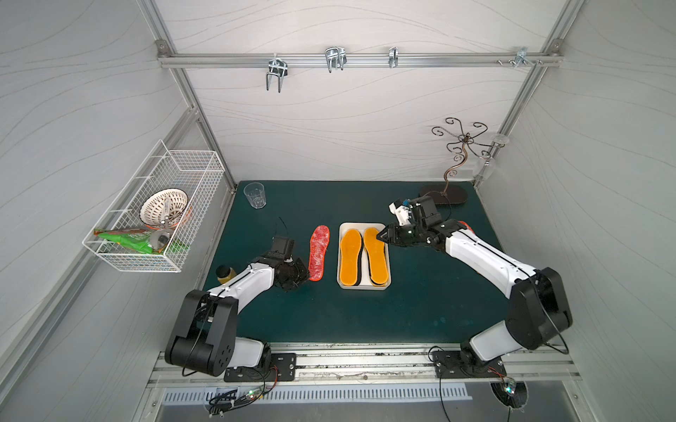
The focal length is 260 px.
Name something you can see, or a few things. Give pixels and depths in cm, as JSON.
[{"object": "green plastic toy", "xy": [142, 240], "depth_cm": 55.8}, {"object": "white plastic strainer", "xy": [162, 207], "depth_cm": 68.1}, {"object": "small metal hook", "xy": [393, 62], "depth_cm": 80.0}, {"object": "clear drinking glass", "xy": [255, 192], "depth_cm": 114.9}, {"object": "right metal bracket", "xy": [522, 56], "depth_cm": 78.3}, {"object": "white wire basket", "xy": [154, 222], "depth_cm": 65.8}]
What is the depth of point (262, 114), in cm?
101.2
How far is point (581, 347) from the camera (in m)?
0.73
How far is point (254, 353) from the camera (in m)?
0.62
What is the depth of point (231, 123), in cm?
101.4
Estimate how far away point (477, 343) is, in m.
0.64
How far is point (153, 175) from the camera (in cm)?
72.0
